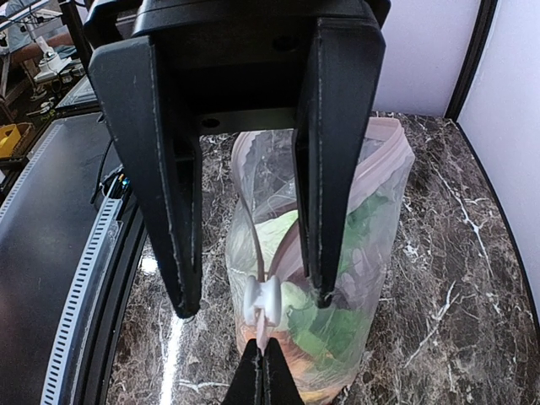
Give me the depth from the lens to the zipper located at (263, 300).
Roughly 0.083 meters
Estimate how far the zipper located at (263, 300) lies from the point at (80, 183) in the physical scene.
Roughly 0.655 meters
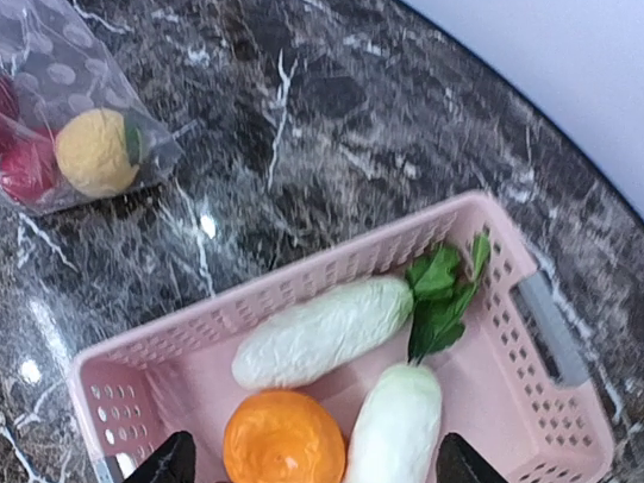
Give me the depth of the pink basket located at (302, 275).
Roughly 0.240 meters
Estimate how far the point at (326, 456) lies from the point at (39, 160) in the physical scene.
Roughly 0.306 meters
